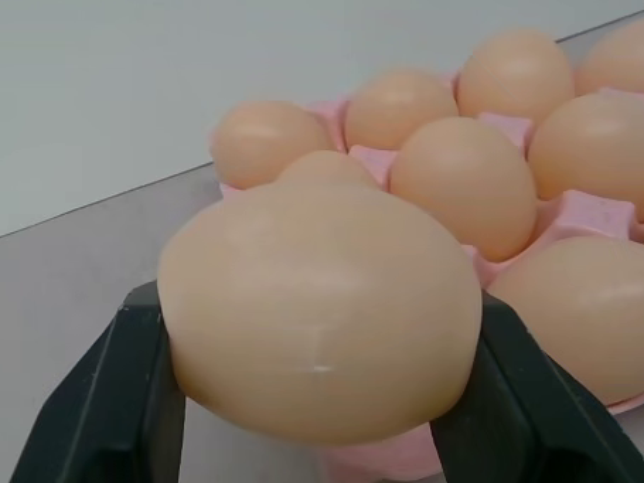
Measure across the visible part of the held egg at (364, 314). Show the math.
Physical size ≈ 4.2 cm
Edge pixels: (163, 314), (480, 314)
Size in pixels = 480 − 163 = 317 px
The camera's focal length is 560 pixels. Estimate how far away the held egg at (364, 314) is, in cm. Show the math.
Distance from the camera = focal length × physical size / size in pixels = 560 × 4.2 / 317 = 7.4 cm
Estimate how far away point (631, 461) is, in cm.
6.2
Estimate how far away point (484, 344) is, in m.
0.073
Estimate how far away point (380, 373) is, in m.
0.068
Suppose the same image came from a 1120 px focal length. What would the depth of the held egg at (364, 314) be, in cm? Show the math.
Distance from the camera = focal length × physical size / size in pixels = 1120 × 4.2 / 317 = 14.8 cm
